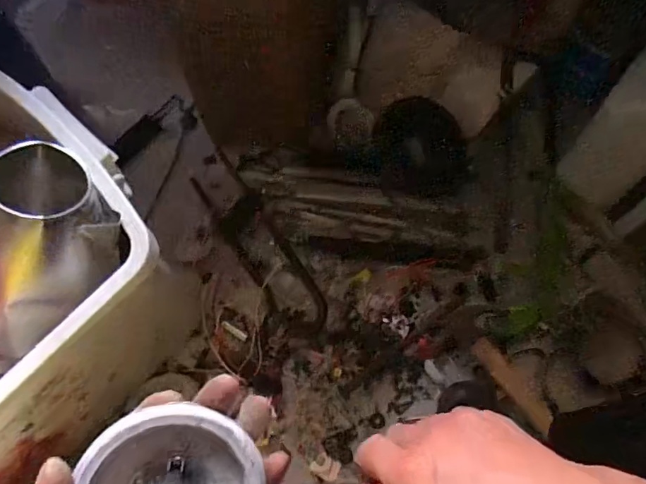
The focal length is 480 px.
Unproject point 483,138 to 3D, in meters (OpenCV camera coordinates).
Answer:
(0.250, -0.161, 0.728)

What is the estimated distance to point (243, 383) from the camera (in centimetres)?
69.9

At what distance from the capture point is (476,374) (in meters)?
0.653

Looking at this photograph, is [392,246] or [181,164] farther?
[181,164]

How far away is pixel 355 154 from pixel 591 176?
353 millimetres

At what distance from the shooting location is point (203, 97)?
0.843 metres

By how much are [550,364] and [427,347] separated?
0.554 feet

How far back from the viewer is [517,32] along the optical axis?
67.9cm

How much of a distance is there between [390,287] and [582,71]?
403 mm

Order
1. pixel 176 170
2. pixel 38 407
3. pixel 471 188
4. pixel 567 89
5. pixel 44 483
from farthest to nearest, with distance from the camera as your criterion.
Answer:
pixel 176 170 > pixel 471 188 > pixel 567 89 > pixel 38 407 > pixel 44 483

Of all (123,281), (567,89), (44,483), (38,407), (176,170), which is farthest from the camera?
(176,170)

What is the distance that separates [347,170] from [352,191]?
0.038 m

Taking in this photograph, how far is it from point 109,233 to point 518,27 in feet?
2.000

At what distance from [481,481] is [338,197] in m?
0.582

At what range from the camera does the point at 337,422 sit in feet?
2.229

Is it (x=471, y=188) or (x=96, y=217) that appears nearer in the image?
(x=96, y=217)

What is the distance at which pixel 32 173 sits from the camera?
0.483 metres

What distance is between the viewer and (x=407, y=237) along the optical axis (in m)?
0.751

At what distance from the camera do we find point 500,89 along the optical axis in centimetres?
70.8

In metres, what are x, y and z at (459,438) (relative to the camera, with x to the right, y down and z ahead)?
(0.073, 0.105, 0.251)

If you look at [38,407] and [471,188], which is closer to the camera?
[38,407]

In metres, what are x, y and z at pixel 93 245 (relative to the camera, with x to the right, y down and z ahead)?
(-0.220, 0.004, 0.477)

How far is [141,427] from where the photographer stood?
26.0 centimetres
